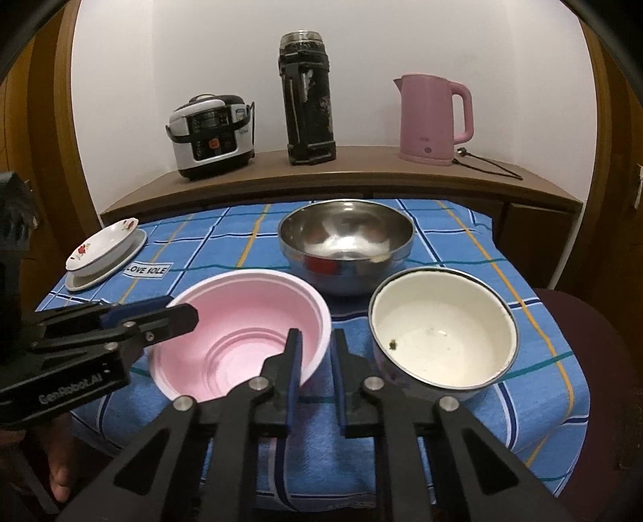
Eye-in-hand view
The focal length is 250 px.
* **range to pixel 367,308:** 21 cm.
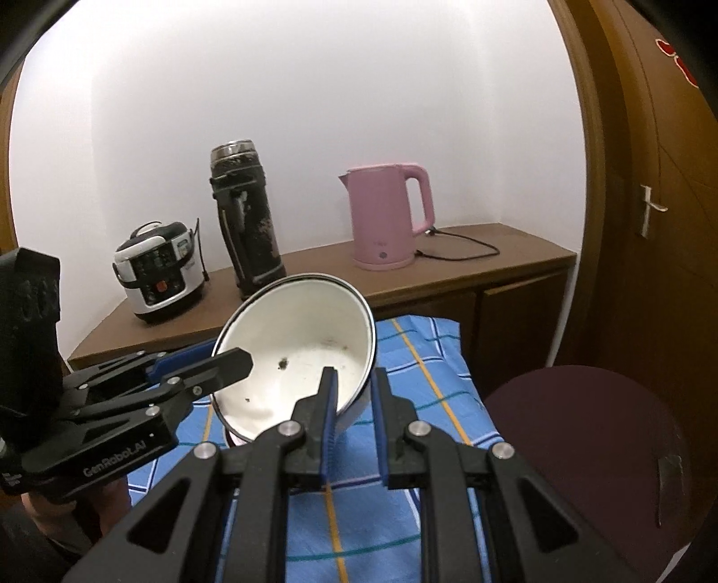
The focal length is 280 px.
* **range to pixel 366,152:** 74 cm.
